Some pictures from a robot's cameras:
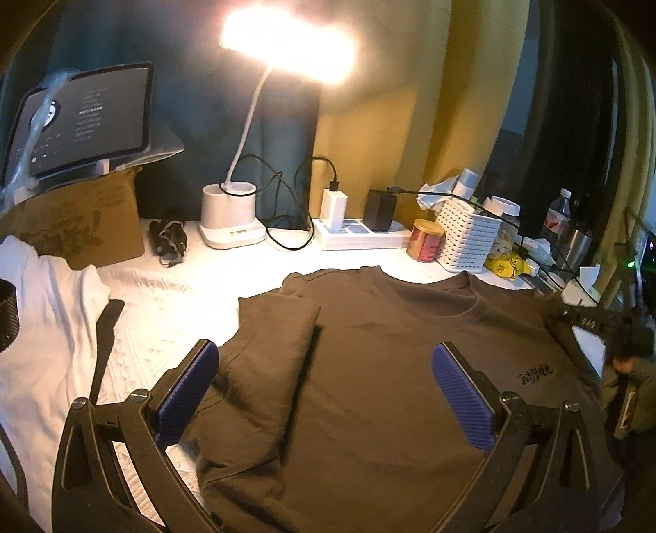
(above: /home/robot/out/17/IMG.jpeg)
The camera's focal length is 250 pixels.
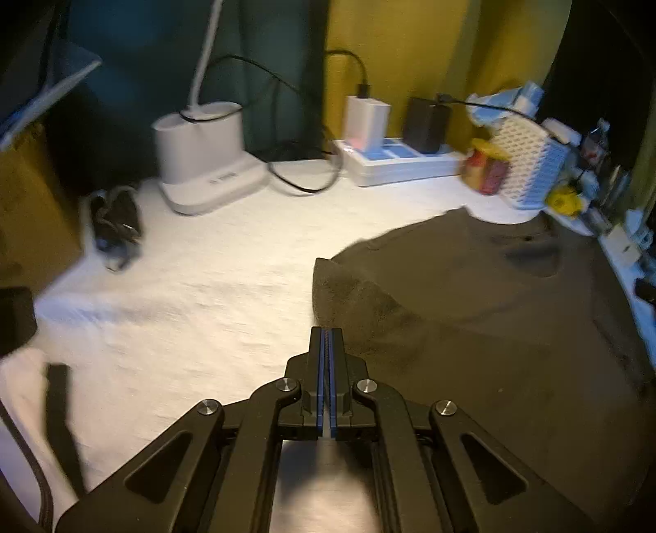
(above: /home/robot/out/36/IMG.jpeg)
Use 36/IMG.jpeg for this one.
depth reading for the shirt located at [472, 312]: 5.9 inches
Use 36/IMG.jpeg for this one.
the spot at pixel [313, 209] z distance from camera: 8.3 inches
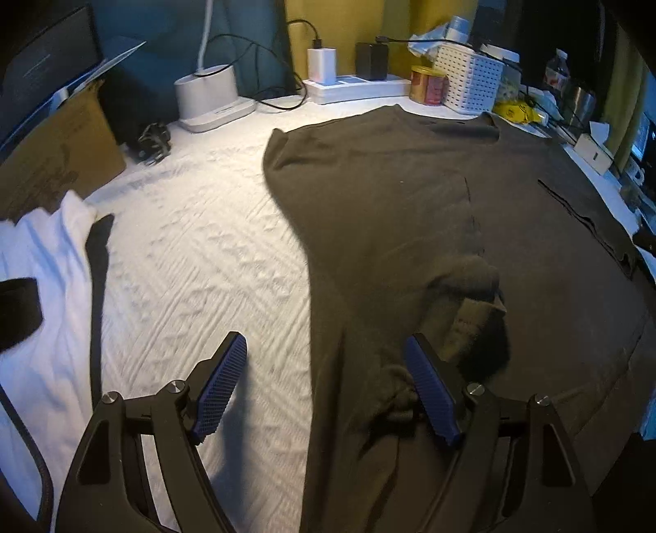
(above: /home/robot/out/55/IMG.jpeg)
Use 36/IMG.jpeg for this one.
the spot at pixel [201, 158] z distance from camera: 7.8 inches
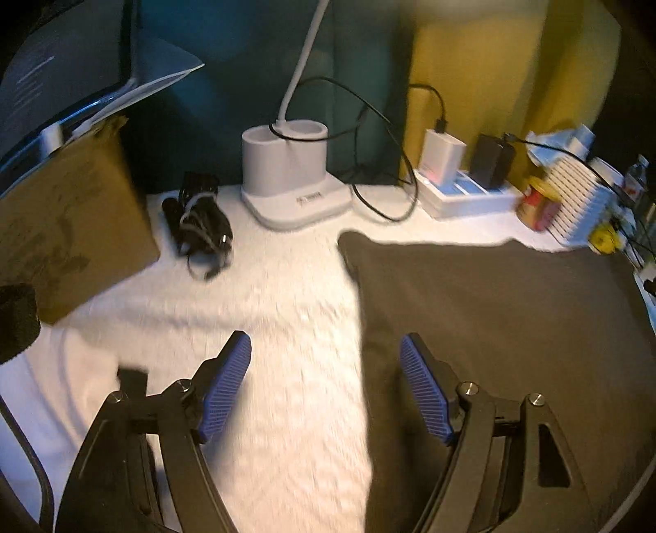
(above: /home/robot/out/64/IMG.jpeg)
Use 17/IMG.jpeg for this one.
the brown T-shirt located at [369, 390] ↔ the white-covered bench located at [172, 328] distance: 7.8 inches
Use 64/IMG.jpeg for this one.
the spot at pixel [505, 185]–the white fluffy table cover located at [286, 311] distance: 13.5 inches
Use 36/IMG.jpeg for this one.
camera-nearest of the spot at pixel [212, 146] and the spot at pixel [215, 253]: the spot at pixel [215, 253]
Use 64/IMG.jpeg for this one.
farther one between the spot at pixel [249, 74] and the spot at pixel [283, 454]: the spot at pixel [249, 74]
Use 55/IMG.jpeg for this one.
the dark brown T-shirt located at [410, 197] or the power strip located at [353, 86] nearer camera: the dark brown T-shirt
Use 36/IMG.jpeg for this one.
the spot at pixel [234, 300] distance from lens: 5.6 inches
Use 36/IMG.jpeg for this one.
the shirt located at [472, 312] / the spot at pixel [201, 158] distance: 10.2 inches
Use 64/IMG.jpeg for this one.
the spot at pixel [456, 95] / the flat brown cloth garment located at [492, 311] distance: 9.1 inches
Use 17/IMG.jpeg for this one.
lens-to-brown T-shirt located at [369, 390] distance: 7.9 inches
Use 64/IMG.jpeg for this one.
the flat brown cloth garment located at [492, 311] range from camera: 6.5 inches
